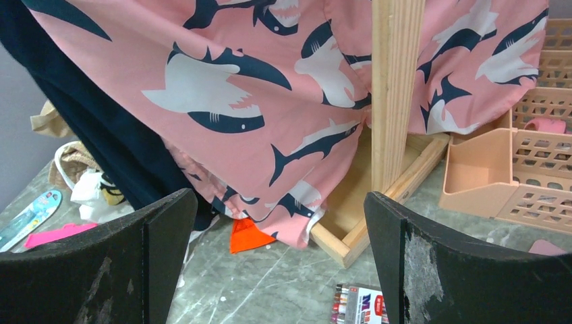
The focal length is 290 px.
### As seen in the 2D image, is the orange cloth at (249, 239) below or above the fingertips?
Below.

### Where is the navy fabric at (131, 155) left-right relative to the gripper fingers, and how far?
Left 17 centimetres.

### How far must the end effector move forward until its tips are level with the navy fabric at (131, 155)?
Around 13 centimetres.

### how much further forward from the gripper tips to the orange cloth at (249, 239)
Around 11 centimetres.

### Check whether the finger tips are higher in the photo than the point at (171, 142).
No.

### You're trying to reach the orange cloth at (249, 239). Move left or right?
Left.

